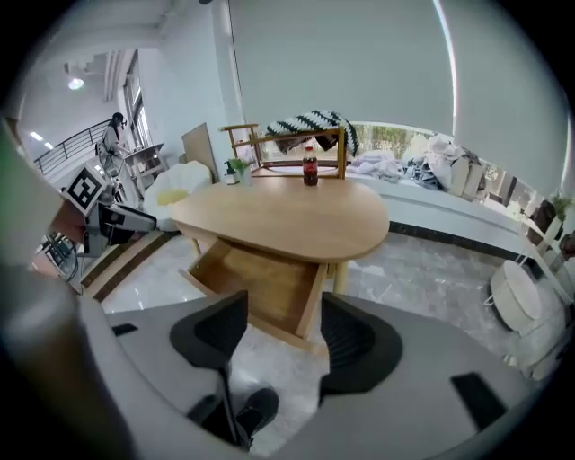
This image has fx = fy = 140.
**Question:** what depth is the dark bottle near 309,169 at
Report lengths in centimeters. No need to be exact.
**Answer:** 52

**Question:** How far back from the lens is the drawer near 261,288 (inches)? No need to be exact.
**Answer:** 13

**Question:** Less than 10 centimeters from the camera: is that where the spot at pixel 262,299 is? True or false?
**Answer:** False.

